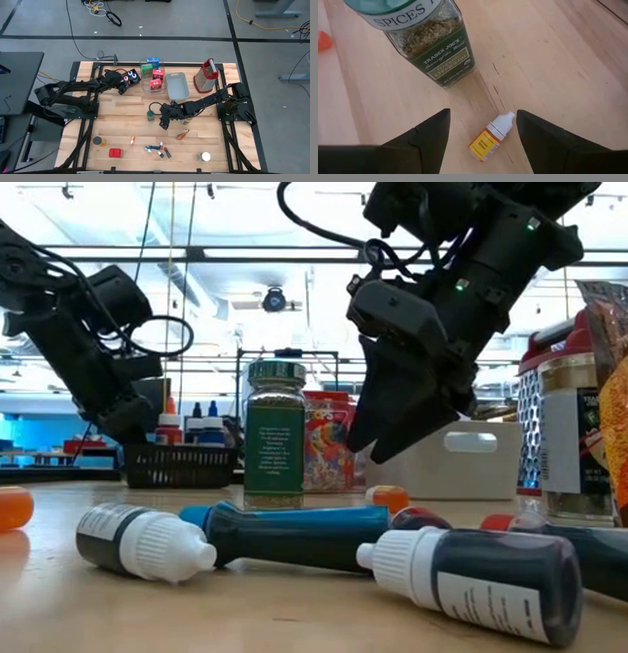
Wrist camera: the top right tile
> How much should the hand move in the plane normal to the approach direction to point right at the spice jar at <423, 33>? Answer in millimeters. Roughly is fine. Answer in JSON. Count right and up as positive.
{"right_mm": -36, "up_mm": 53}
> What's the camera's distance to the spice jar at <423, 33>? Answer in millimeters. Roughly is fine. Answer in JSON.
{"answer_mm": 82}
